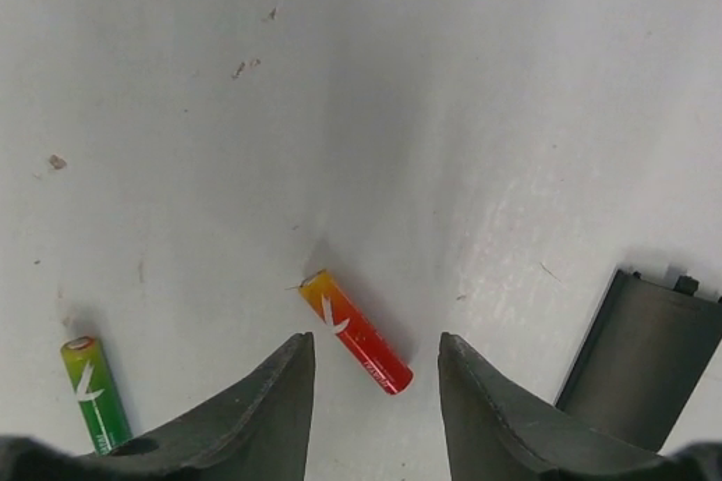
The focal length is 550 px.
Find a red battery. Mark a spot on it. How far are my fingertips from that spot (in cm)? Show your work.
Where the fingertips would meet: pixel (375, 345), depth ≈ 14.9 cm
Red battery: pixel (354, 332), depth ≈ 15.6 cm
Ahead = object depth - fingertip depth = 15.6 - 14.9 = 0.7 cm
Right of the fingertips ≈ -0.6 cm
Down from the fingertips ≈ -0.3 cm
Straight-line distance = √(ahead² + right² + down²) = √(0.7² + (-0.6)² + (-0.3)²) = 1.0 cm
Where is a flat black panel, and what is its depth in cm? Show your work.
Pixel: (646, 357)
Edges: (591, 325), (697, 381)
Apparent size = √((697 - 591)² + (381 - 325)²) = 120 px
True size ≈ 3.8 cm
Depth = focal length × true size / apparent size = 550 × 3.8 / 120 = 17.4 cm
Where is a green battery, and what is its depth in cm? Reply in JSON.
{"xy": [95, 392], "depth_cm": 16.1}
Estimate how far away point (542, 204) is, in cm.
15.4
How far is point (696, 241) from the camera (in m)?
0.159
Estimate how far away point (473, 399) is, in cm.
9.7
